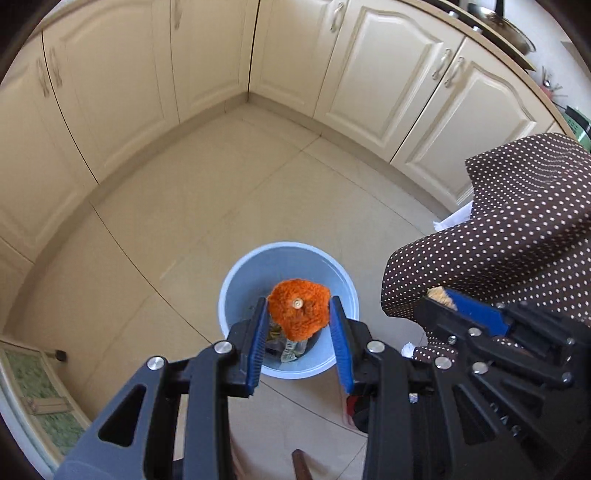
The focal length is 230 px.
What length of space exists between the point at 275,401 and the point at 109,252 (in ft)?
2.31

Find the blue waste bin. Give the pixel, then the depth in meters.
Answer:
(236, 280), 0.394 meters

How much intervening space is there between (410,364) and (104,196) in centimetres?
101.9

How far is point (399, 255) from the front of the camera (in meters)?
0.37

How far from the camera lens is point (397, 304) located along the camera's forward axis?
0.40 metres

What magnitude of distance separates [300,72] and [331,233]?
28.18 inches

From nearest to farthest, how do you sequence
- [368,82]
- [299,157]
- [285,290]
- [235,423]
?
[285,290]
[235,423]
[368,82]
[299,157]

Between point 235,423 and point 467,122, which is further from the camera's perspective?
point 467,122

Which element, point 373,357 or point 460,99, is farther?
point 460,99

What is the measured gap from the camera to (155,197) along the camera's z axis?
69.7 cm

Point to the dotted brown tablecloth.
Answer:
(517, 229)

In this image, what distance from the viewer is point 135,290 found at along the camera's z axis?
549 millimetres

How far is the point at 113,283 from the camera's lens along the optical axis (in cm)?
53.8

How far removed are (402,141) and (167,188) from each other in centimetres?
92.3

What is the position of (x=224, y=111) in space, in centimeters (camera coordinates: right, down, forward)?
(-37.1, -69.5, 97.0)

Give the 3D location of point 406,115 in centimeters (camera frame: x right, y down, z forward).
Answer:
(40.7, -49.2, 67.6)

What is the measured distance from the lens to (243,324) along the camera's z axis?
9.7cm

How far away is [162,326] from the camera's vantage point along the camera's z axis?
0.53 metres

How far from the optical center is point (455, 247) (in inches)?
10.36

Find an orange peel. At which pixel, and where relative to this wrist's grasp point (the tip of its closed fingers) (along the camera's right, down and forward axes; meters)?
[298,309], offset (0.001, -0.001, -0.012)
